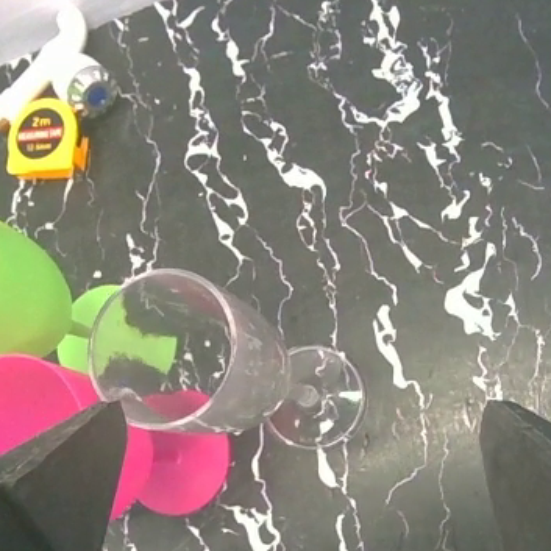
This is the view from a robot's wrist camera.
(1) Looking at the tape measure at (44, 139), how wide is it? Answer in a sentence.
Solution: The tape measure at (44, 139) is approximately 0.059 m in width.
